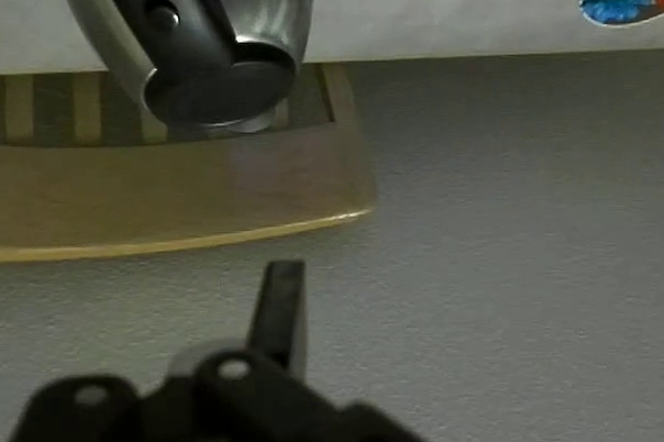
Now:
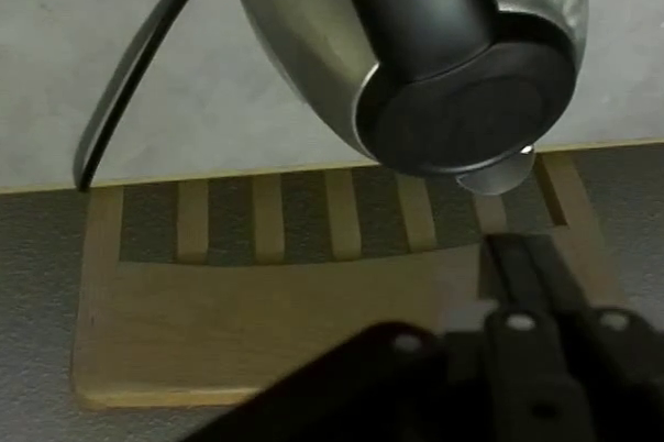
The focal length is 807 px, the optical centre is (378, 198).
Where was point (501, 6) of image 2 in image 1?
[240, 39]
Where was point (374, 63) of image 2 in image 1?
[153, 67]
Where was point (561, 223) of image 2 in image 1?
[331, 120]
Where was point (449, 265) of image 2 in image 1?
[241, 150]
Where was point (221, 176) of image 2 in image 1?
[45, 72]
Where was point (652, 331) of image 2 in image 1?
on the gripper
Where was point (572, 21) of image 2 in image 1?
[289, 40]
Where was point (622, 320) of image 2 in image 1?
on the gripper
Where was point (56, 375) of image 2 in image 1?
out of view
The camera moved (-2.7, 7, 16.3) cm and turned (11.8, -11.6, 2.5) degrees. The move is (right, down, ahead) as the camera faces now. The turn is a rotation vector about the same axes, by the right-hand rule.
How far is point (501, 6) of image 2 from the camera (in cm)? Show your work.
In image 1: (240, 39)
Lens distortion: small
With the camera's turn undone = (240, 39) rotated by (-11.8, 11.6, -2.5) degrees = (403, 211)
Disparity in y = 211 − 6 = 205 px
Pixels from centre = 211 − 198 = 13 px
Depth = (focal length × move down − pixels from centre × move ahead) ÷ disparity = (807 × 7 − 13 × 16.3) ÷ 205 = (5649 − 211.9) ÷ 205 = 5437.1 ÷ 205 = 26.5 cm
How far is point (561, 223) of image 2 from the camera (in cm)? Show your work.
In image 1: (331, 120)
Lens distortion: small
With the camera's turn undone = (331, 120) rotated by (-11.8, 11.6, -2.5) degrees = (496, 286)
Disparity in x = 496 − 561 = -65 px
Pixels from centre = 496 − 378 = 118 px
Depth = (focal length × move right − pixels from centre × move ahead) ÷ disparity = (807 × (-2.7) − 118 × 16.3) ÷ (-65) = (-2178.9 − 1923.4) ÷ (-65) = -4102.3 ÷ (-65) = 63.1 cm
